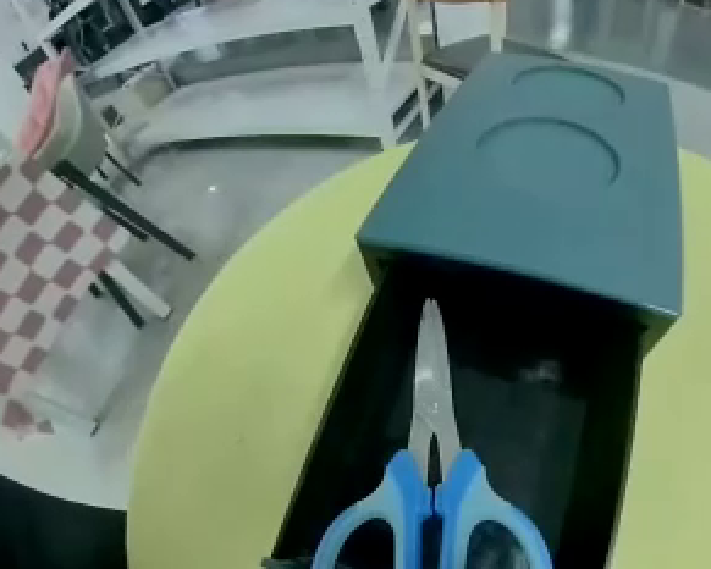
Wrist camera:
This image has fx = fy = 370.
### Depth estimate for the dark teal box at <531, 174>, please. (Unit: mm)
Approximately 189 mm.

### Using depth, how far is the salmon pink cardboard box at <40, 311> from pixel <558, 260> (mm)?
No salmon pink cardboard box in view, so I can't say.

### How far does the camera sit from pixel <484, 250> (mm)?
Somewhere near 167 mm.

